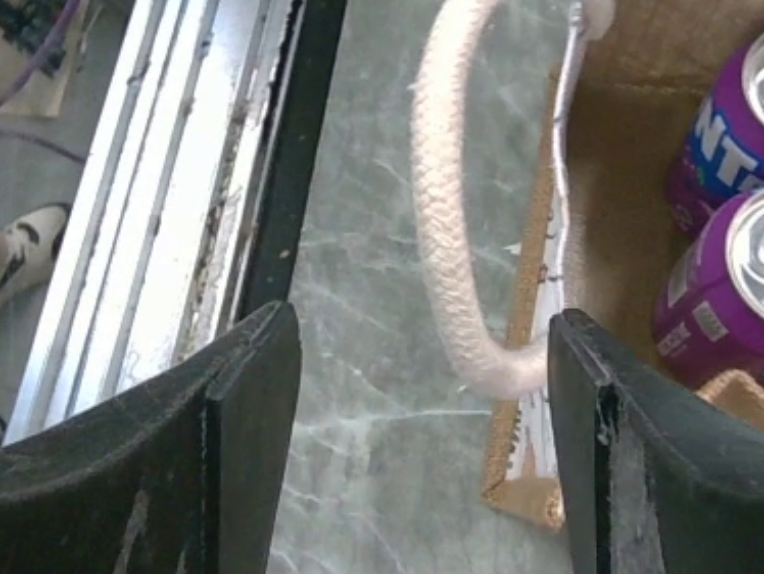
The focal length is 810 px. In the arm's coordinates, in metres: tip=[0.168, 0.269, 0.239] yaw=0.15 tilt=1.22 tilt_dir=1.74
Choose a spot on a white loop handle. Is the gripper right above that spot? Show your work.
White loop handle: at (440, 150)
Spot straight below the gripper: (439, 322)
Offset right in the picture ≈ 0.001 m
Offset up in the picture ≈ 0.029 m
Picture right, in the arm's axes = (cos(yaw), sin(yaw)) = (cos(0.15), sin(0.15)) = (0.989, 0.149)
Picture up, in the arm's axes = (-sin(yaw), cos(yaw)) = (-0.149, 0.989)
Move = offset right × picture right + offset up × picture up = 0.001 × (0.989, 0.149) + 0.029 × (-0.149, 0.989) = (-0.003, 0.029) m
New position = tip + move = (0.168, 0.269) + (-0.003, 0.029) = (0.165, 0.298) m
Length of the move = √((-0.003)² + 0.029²) = 0.029 m
Lined up (within 0.02 m)? 0.029 ≥ 0.02, so no
